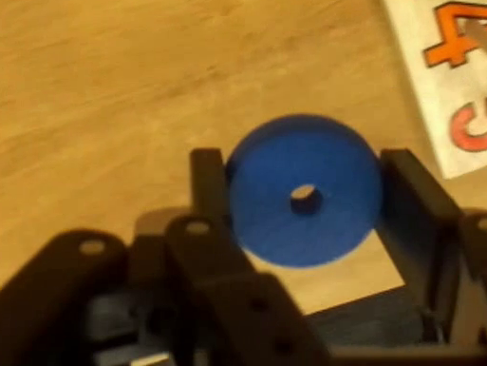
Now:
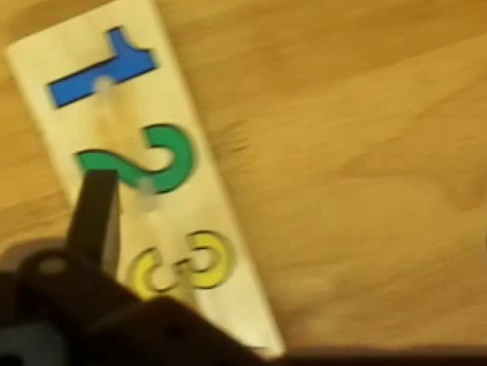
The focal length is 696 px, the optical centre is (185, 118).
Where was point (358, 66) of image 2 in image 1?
out of view
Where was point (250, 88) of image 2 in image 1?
out of view
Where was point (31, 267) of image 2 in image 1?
on the gripper
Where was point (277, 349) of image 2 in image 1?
out of view
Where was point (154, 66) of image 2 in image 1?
out of view
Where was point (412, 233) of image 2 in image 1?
out of view
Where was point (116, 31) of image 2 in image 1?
out of view
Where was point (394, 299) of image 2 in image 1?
out of view
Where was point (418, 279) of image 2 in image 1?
out of view
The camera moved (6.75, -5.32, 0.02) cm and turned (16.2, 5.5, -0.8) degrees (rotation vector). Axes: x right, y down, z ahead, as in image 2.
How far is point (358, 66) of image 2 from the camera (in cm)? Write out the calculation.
Same point in image 1: out of view, so can't triangulate
Depth by eye ≈ 26.6 cm
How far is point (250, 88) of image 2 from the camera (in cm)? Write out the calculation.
Same point in image 1: out of view, so can't triangulate
Depth by eye ≈ 26.3 cm
